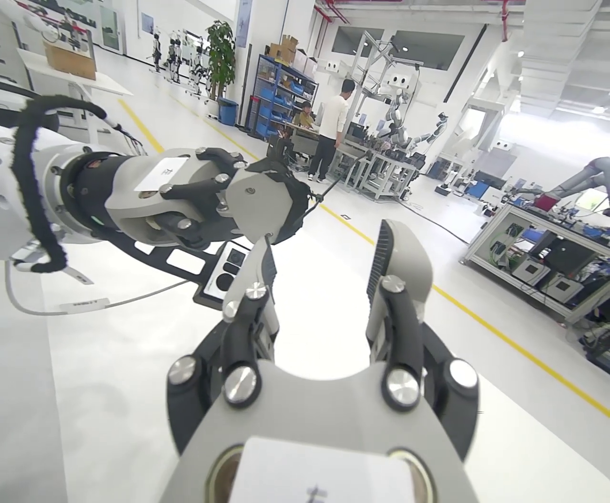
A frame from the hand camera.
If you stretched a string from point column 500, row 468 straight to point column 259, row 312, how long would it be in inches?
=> 21.7 inches.
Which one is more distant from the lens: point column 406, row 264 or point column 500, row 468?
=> Point column 500, row 468.
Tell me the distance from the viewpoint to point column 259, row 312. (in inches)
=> 3.1 inches.
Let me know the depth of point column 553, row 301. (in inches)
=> 92.9 inches.
